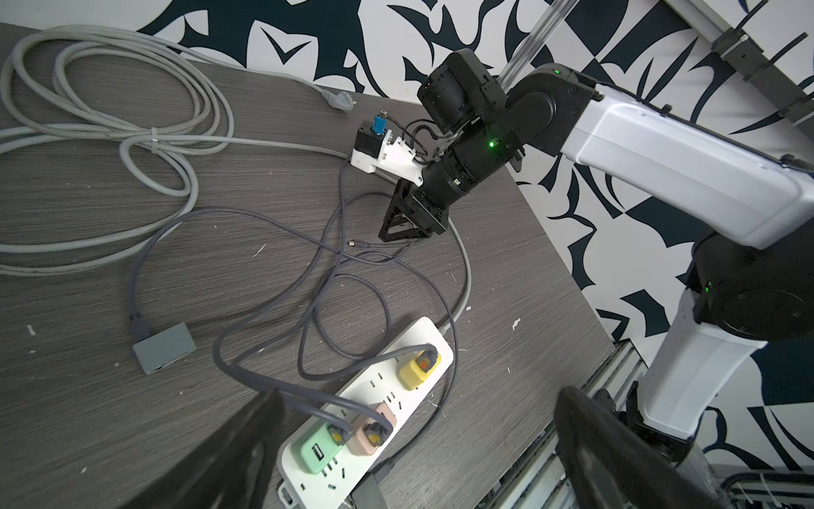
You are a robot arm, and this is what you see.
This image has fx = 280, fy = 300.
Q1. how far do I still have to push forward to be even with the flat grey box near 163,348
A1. Around 133 millimetres.

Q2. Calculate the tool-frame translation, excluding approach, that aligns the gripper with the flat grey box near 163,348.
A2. Left: 235 millimetres, down: 113 millimetres.

